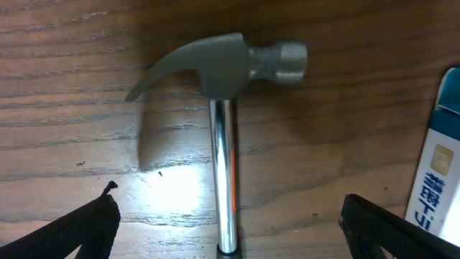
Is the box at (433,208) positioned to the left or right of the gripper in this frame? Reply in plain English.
Relative to my fingers, the box at (433,208) is on my right.
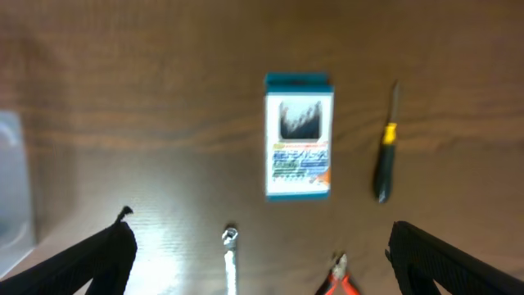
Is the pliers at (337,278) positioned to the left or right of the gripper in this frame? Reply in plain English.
Relative to my fingers, the pliers at (337,278) is on my right.
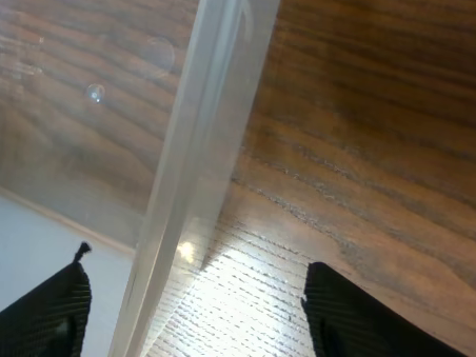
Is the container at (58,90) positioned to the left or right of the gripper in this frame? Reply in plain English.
Relative to my fingers, the container at (58,90) is on my left.
